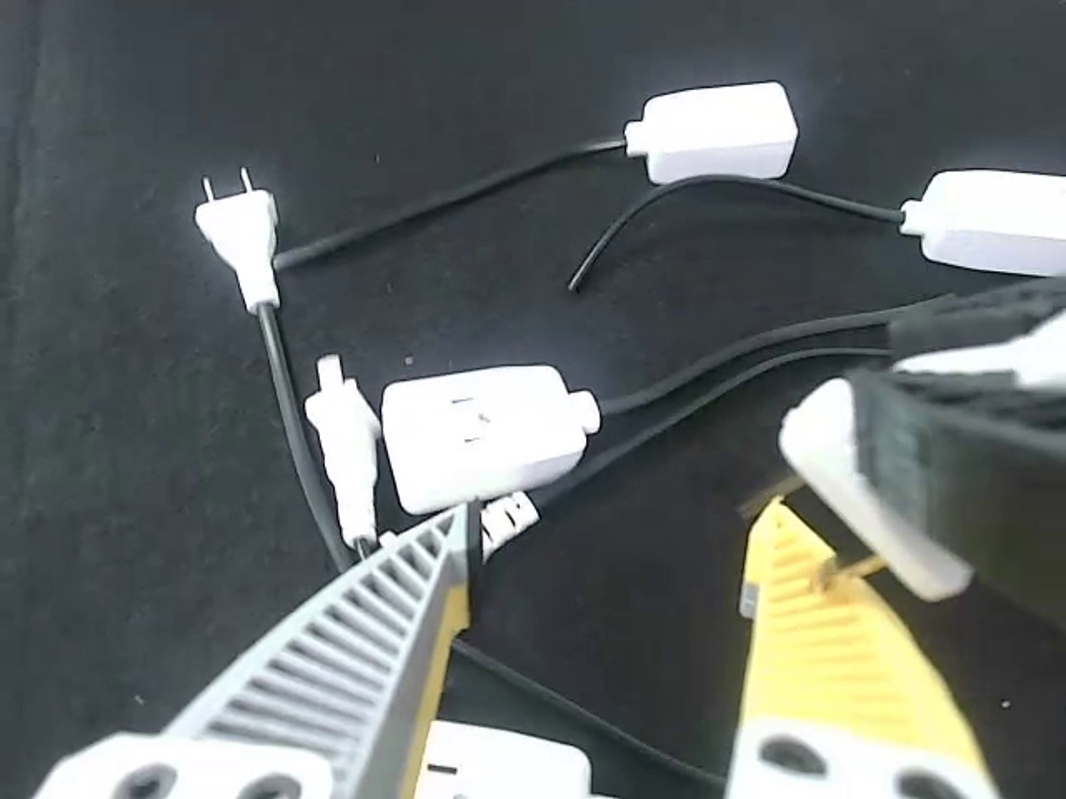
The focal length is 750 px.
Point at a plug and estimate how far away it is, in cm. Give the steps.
Location: (727, 129)
Endpoints: (627, 138), (796, 128)
Size in pixels = sqrt((796 - 627)^2 + (138 - 128)^2) = 169 px
Physical size: about 5.7 cm
Depth = focal length * physical size / size in pixels = 750 * 5.7 / 169 = 25.3 cm
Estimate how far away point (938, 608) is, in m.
0.18
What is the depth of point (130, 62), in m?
0.29
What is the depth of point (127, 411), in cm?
20.4
